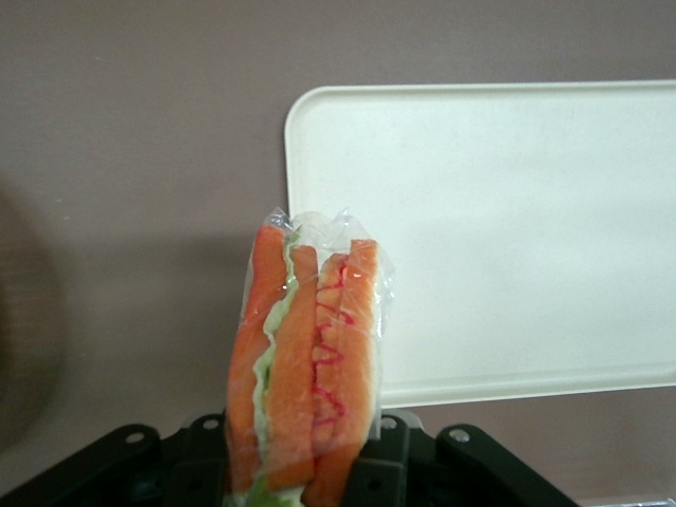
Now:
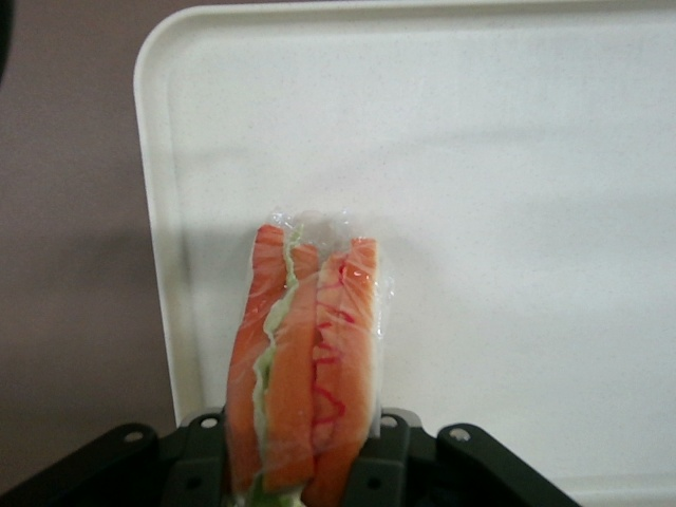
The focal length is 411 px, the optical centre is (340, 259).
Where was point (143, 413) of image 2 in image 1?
hidden
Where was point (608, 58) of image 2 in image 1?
[554, 117]
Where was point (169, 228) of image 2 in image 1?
[297, 215]
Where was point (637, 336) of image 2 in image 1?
[572, 281]
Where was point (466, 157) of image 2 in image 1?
[473, 173]
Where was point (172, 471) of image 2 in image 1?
on the gripper
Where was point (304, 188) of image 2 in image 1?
[378, 191]
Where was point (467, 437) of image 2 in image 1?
on the gripper
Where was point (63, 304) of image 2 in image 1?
[225, 263]
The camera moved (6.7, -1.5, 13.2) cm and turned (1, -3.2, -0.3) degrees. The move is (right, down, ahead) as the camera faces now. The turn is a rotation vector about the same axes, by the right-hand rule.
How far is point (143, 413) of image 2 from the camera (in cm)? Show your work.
In image 1: hidden, so can't triangulate
Estimated depth ≈ 22.3 cm
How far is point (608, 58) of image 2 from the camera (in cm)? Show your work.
In image 1: (554, 117)
Lens distortion: small
Without the rotation = (554, 117) rotated by (-1, 3.2, 0.3) degrees = (583, 122)
Parallax in y = 122 − 58 = 64 px
Pixels from centre = 122 − 259 = -137 px
Depth = (focal length × move down − pixels from centre × move ahead) / parallax = (411 × (-1.5) − (-137) × 13.2) / 64 = (-616.5 − (-1808.4)) / 64 = 1191.9 / 64 = 18.6 cm
